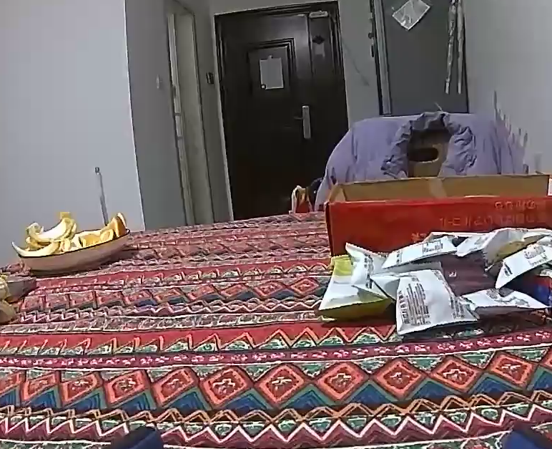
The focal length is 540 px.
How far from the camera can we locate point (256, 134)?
5.07 m

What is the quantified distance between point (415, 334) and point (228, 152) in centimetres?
485.5

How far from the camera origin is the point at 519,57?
2.12m

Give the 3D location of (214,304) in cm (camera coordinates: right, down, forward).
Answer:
(-5.7, 7.3, 48.7)

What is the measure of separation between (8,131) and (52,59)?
513 mm

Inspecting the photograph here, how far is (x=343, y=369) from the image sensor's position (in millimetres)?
319

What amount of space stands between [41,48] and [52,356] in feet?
9.94

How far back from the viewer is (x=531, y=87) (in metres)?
2.03

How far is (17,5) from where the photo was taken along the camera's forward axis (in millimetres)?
2861

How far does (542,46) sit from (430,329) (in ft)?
6.27

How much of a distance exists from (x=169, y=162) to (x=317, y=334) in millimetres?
3310

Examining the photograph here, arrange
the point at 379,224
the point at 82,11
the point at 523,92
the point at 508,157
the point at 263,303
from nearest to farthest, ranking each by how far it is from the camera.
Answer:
the point at 263,303 < the point at 379,224 < the point at 508,157 < the point at 523,92 < the point at 82,11

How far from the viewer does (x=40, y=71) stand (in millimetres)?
2923

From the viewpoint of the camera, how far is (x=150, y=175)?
10.496 ft

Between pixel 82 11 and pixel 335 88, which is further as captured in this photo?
pixel 335 88

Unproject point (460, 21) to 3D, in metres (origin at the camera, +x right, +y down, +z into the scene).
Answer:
(1.107, -1.297, 3.037)

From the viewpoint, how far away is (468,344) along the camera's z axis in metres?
0.33

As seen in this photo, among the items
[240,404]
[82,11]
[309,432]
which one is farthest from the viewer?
[82,11]

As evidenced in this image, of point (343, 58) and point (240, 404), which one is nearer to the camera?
point (240, 404)

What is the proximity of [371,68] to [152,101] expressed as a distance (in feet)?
7.77

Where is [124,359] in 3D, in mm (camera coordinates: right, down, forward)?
(-115, 98, 380)

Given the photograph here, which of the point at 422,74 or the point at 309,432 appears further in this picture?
the point at 422,74

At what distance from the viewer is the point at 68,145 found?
2990 mm
